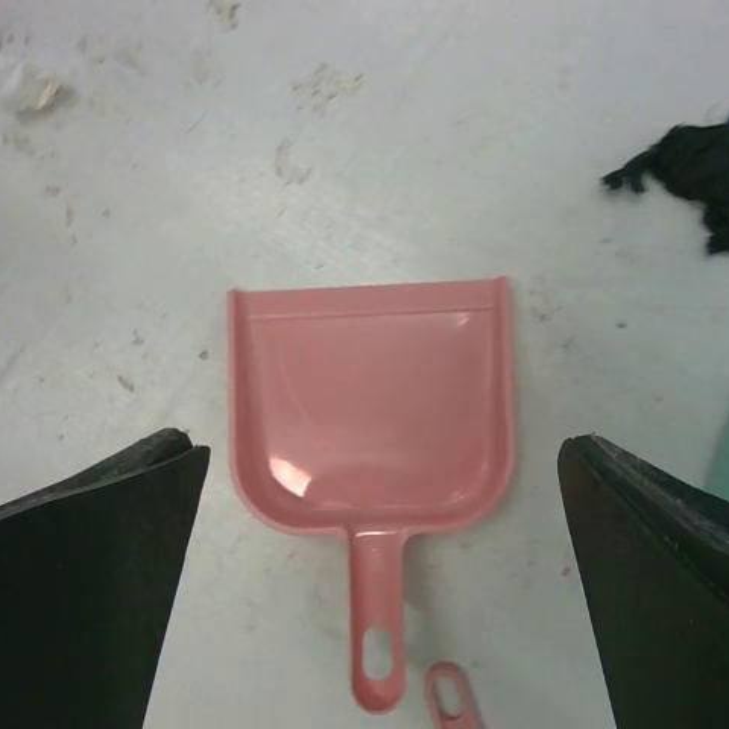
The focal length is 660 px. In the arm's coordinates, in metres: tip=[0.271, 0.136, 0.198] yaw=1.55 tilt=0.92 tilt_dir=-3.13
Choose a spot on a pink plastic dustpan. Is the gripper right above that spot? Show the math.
Pink plastic dustpan: at (368, 404)
Where the gripper would land: (401, 418)
Offset right in the image ≈ -0.017 m
Offset up in the image ≈ 0.007 m
Image right, in the arm's axes = (cos(yaw), sin(yaw)) = (cos(1.55), sin(1.55)) = (0.021, 1.000)
Image up, in the arm's axes = (-sin(yaw), cos(yaw)) = (-1.000, 0.021)
Move = offset right × image right + offset up × image up = -0.017 × (0.021, 1.000) + 0.007 × (-1.000, 0.021) = (-0.007, -0.017) m
Goal = tip + move = (0.271, 0.136) + (-0.007, -0.017) = (0.264, 0.119) m
Length of the move = √((-0.007)² + (-0.017)²) = 0.018 m
Lined up (within 0.02 m)? 0.018 < 0.02, so yes
